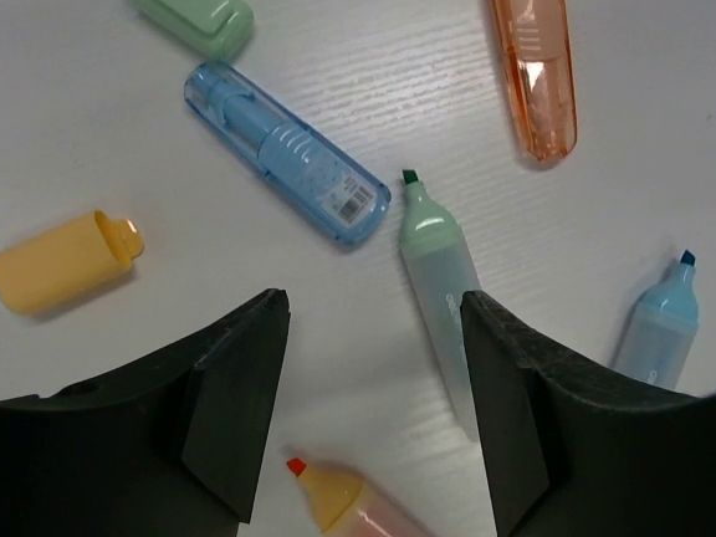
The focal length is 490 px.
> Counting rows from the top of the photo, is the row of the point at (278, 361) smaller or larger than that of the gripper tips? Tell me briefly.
The row number is larger for the point at (278, 361).
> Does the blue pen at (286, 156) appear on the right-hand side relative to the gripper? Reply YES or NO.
NO
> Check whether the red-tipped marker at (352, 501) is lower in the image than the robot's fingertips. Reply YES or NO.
YES.
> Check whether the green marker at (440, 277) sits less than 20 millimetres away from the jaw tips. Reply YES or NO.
NO
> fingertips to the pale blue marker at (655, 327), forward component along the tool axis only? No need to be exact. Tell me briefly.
10 millimetres more.
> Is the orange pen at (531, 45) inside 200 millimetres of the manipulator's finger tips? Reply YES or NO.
YES
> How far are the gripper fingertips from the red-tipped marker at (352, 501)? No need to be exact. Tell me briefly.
Approximately 81 millimetres.
